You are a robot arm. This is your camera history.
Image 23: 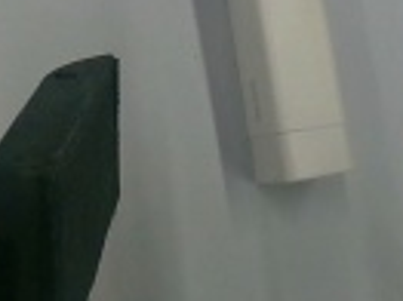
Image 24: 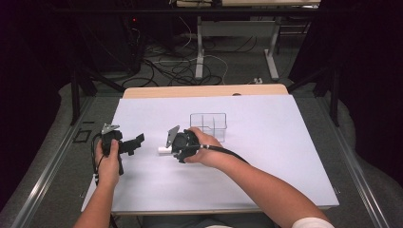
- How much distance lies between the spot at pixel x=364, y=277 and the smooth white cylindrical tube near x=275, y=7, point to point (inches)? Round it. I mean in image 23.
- approx. 3 inches
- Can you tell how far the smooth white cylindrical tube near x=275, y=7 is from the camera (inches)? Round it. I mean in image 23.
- approx. 6 inches
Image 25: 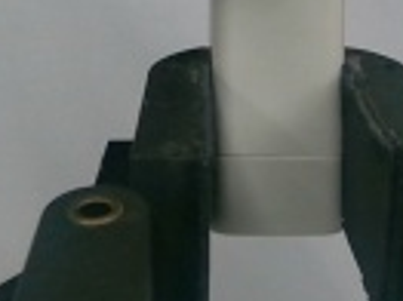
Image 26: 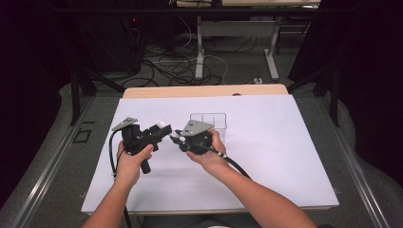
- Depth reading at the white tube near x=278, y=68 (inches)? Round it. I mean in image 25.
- approx. 4 inches
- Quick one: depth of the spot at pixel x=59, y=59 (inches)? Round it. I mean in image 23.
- approx. 6 inches
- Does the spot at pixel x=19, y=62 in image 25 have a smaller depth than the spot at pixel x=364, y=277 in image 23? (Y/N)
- N
